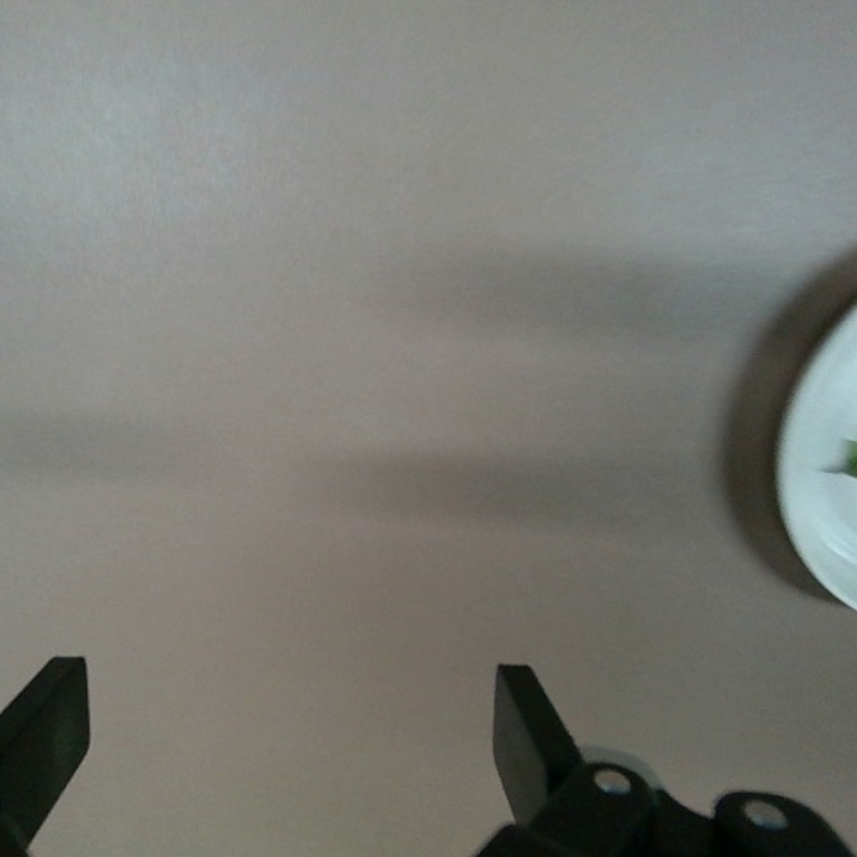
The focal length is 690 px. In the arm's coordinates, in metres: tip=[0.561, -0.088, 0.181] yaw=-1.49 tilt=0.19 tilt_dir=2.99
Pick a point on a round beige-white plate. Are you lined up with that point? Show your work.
Round beige-white plate: pixel (843, 518)
Where the gripper would land: (331, 460)
Error right in the picture ≈ 0.249 m
Error up in the picture ≈ -0.028 m
Picture right, in the arm's axes = (cos(yaw), sin(yaw)) = (cos(-1.49), sin(-1.49)) = (0.081, -0.997)
Picture up, in the arm's axes = (-sin(yaw), cos(yaw)) = (0.997, 0.081)
Move = error right × picture right + error up × picture up = 0.249 × (0.081, -0.997) + (-0.028) × (0.997, 0.081) = (-0.008, -0.251) m
Goal = tip + move = (0.561, -0.088) + (-0.008, -0.251) = (0.553, -0.339) m
Length of the move = √((-0.008)² + (-0.251)²) = 0.251 m
Lined up (within 0.02 m)? 0.251 ≥ 0.02, so no
